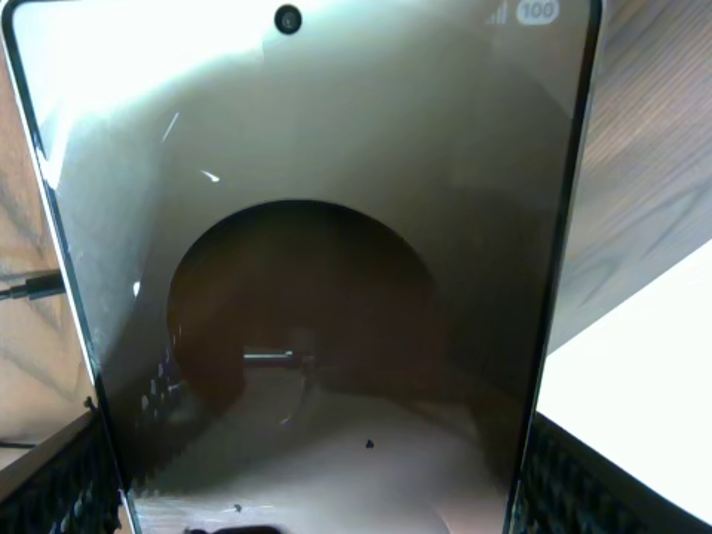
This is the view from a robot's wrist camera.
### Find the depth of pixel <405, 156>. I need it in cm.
Estimated at 7.7 centimetres.

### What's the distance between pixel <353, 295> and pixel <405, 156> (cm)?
My estimate is 2.5 centimetres.

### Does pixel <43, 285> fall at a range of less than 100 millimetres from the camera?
No

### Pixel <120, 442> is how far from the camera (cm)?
8.7 centimetres.

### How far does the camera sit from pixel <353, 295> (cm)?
I'd say 8.4 centimetres.

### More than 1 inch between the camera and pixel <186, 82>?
Yes

